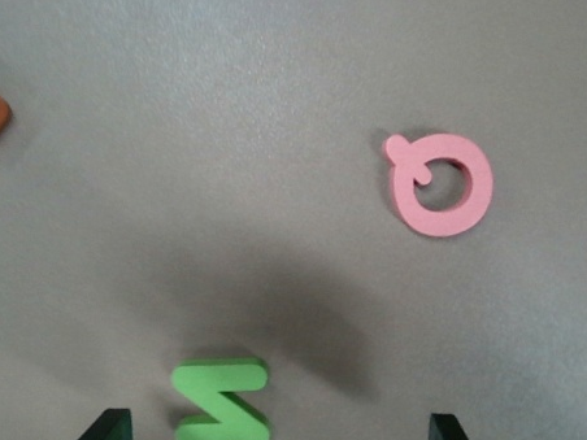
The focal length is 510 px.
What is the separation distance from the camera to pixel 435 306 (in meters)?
0.171

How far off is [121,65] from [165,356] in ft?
0.323

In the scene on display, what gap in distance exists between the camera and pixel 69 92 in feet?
0.555

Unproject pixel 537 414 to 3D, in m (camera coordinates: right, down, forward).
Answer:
(0.087, 0.070, 0.172)

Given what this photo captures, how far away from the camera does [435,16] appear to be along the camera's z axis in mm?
165

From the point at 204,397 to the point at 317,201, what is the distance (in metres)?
0.076

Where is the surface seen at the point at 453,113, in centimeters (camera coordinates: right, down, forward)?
(5.3, -3.5, 16.7)

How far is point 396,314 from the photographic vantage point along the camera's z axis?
0.562 feet

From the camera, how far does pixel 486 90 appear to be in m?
0.166

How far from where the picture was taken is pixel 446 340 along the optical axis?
0.171 metres

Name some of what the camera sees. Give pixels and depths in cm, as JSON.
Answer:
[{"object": "green letter", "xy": [222, 403], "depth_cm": 16.8}, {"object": "pink letter", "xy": [438, 183], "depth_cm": 16.8}]

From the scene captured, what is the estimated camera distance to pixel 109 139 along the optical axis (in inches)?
6.68

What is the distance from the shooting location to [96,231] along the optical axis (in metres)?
0.172

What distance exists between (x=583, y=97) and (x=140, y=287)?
16.2 cm

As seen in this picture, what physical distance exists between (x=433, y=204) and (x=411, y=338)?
0.047 m
